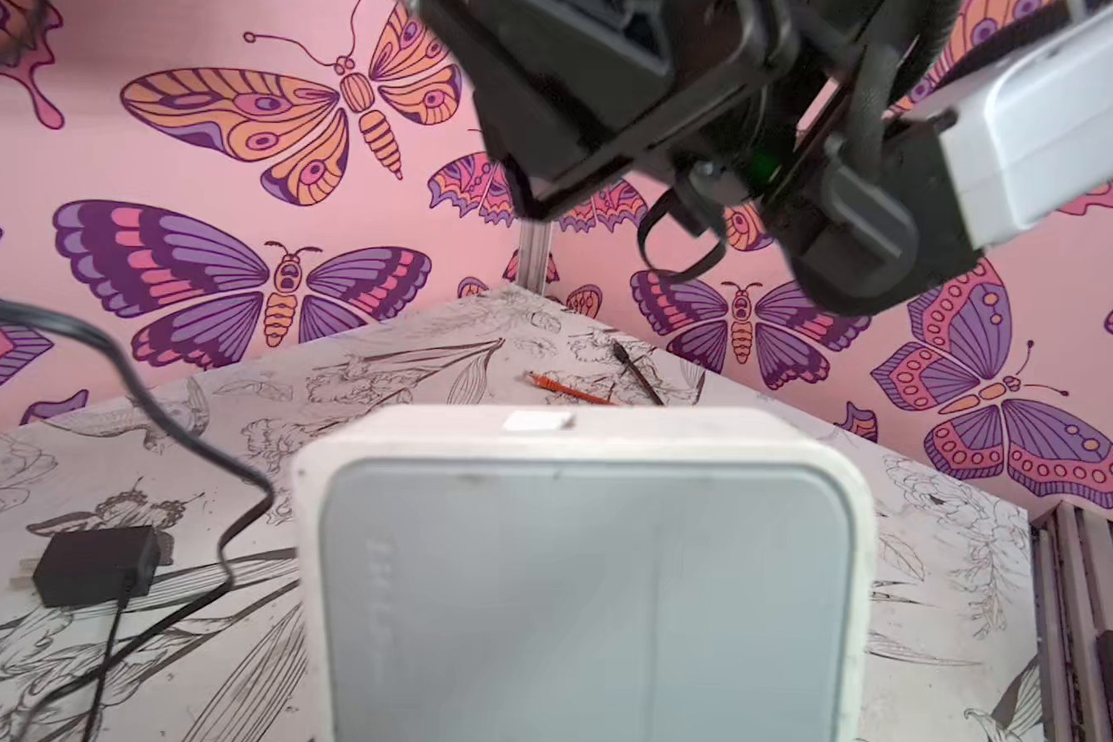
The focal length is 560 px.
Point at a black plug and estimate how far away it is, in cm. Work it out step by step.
Position in the image: (97, 567)
Edges: (93, 530), (99, 603)
Size in the image = √((99 - 93)² + (603 - 530)²) = 73 px
Real size ≈ 4.0 cm
Depth = focal length · real size / size in the image = 560 · 4.0 / 73 = 30.7 cm
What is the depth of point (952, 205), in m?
0.212
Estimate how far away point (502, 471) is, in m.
0.068
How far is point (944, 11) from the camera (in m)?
0.202
